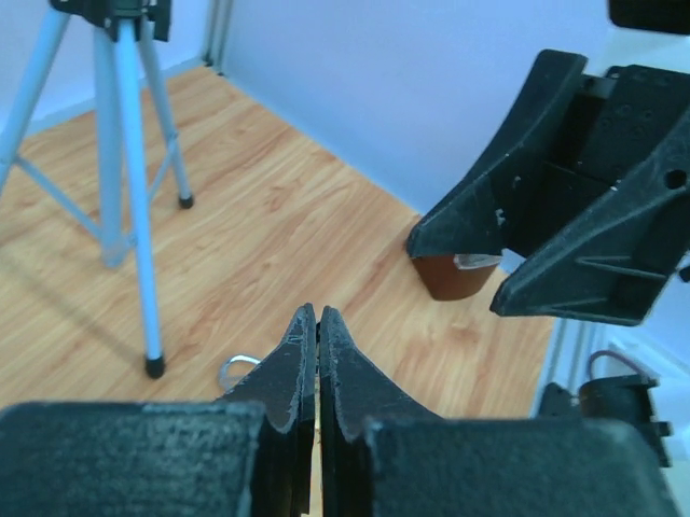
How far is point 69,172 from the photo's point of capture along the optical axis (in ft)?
1.809

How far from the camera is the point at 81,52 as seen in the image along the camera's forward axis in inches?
23.20

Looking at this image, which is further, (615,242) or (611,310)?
(611,310)

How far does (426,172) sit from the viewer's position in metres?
0.775

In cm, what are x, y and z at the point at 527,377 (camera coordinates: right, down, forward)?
(23.8, 15.6, 61.7)

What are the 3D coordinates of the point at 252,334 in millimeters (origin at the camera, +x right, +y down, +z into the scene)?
(-102, 84, 510)

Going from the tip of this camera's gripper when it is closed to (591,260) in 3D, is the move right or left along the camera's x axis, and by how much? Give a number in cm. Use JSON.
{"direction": "right", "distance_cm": 10.4}

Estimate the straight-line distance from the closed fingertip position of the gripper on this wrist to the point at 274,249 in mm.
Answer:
456

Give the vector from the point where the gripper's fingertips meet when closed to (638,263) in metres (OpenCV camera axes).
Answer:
(0.130, -0.017, 0.048)

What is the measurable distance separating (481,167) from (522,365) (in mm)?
481

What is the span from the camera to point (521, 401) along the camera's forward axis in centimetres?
58.9

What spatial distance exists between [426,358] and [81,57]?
1.937ft

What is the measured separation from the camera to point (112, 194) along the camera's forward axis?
39.3 cm

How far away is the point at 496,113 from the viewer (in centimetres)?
67.2

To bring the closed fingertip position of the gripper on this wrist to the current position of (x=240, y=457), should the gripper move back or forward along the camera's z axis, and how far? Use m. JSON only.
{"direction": "back", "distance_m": 0.117}

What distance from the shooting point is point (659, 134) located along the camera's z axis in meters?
0.201

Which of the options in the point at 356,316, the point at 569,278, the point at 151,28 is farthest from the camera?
the point at 356,316

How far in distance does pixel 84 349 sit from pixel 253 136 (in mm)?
411

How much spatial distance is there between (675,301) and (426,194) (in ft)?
1.310

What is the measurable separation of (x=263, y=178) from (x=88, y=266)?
27.1 centimetres

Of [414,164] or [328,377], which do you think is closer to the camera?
[328,377]

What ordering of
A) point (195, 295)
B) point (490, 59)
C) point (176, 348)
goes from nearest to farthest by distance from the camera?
point (176, 348), point (195, 295), point (490, 59)

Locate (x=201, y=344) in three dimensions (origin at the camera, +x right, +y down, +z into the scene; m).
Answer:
(-0.151, 0.090, 0.481)

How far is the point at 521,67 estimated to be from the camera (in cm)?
62.4

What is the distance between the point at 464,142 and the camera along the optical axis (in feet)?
2.353

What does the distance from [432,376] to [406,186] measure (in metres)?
0.345

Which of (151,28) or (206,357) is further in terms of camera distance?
(206,357)
